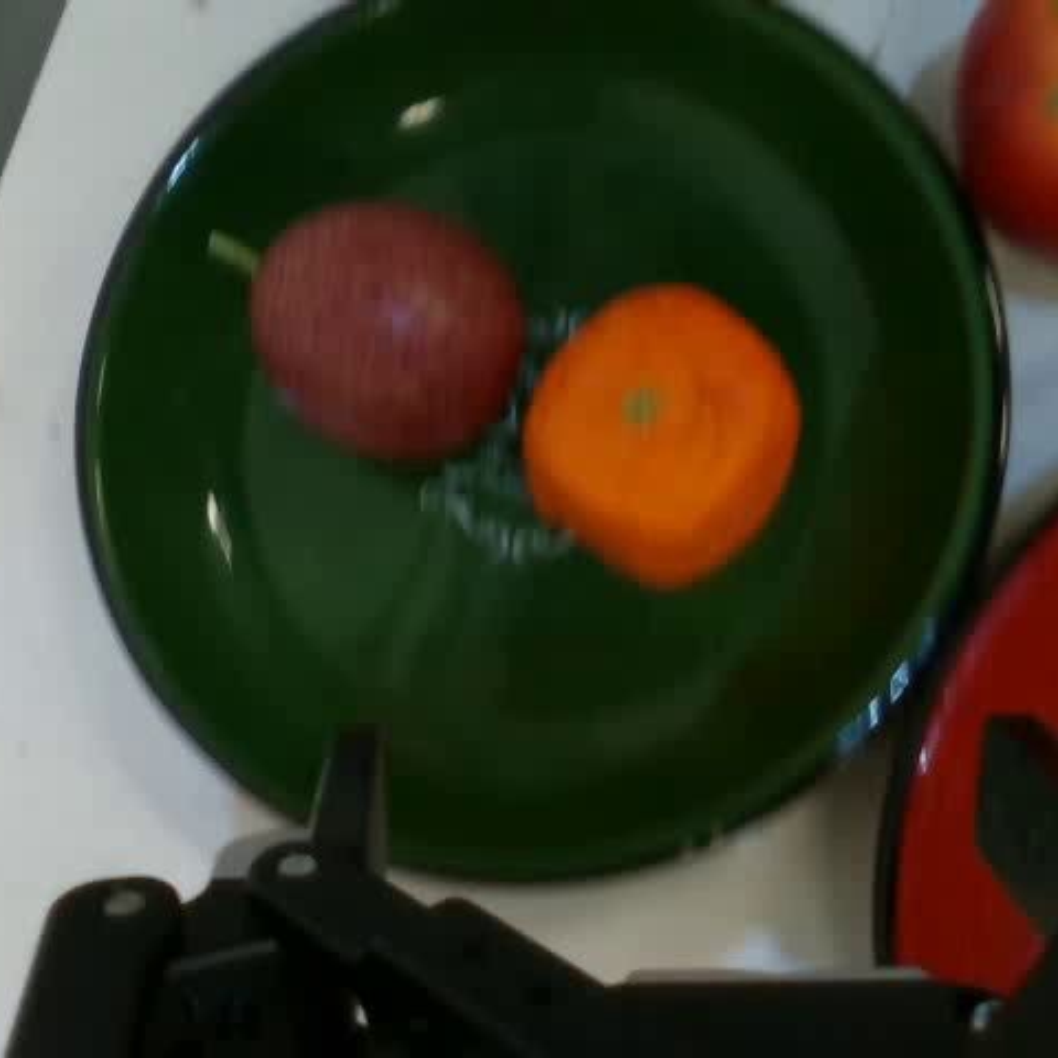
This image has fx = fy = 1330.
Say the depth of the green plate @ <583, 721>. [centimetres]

32.3

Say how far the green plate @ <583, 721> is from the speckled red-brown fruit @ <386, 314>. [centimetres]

10.9

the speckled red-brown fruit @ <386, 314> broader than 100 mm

no

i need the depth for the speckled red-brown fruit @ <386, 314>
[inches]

11.7

